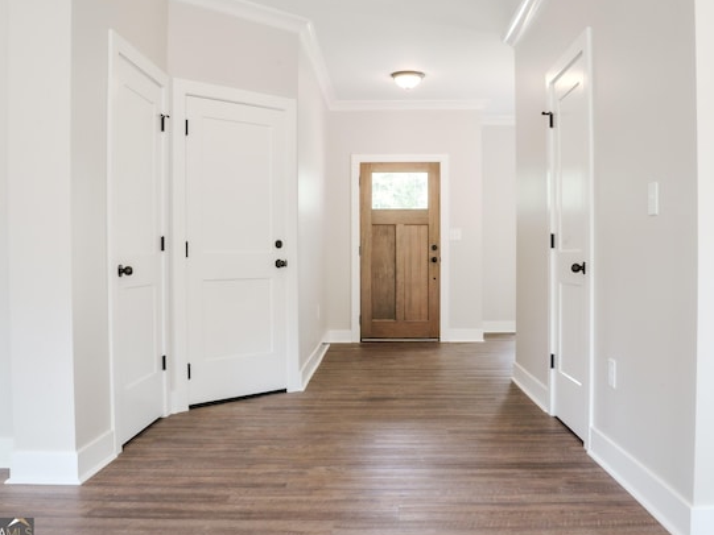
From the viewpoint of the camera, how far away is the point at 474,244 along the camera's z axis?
5.80 metres

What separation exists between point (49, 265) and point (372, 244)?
398cm

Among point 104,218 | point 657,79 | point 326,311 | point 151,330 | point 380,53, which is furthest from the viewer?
point 326,311

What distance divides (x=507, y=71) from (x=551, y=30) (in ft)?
5.73

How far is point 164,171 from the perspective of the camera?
3.12m

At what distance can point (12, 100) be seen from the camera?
7.18ft

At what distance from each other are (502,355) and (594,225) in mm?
2817

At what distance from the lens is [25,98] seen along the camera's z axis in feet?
7.16

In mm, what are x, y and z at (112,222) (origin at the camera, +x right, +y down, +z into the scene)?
(-1180, -221, 2487)

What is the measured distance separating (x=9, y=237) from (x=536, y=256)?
293 cm

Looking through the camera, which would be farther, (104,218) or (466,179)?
(466,179)

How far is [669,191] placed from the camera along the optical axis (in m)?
1.76

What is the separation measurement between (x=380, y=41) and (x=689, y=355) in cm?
335

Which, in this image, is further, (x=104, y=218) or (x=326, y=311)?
(x=326, y=311)

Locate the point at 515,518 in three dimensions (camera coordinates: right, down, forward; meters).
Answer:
(0.58, 0.92, 1.85)

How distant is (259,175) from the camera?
353 cm

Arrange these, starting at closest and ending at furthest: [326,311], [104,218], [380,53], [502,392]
[104,218] < [502,392] < [380,53] < [326,311]

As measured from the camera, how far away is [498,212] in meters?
6.30

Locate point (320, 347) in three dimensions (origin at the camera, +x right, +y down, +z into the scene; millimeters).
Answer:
(-364, 794, 5058)

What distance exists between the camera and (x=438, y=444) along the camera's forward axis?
261 centimetres

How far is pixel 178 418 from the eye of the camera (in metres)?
3.09

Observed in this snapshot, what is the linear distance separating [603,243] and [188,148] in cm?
248

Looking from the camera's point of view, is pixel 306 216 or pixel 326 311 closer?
pixel 306 216
